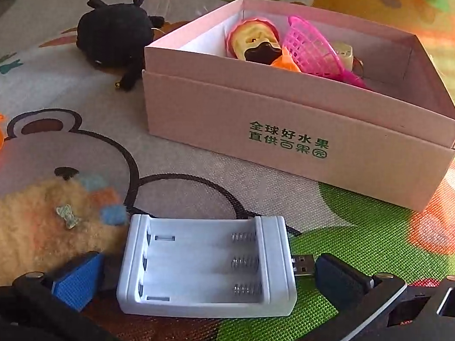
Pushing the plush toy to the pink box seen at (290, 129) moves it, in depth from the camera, closer
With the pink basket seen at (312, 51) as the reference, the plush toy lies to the left in the picture.
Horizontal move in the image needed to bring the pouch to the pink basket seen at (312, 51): right.
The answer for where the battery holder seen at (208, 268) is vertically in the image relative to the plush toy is down.
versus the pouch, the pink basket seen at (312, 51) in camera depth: farther
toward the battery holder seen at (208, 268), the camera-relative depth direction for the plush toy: closer
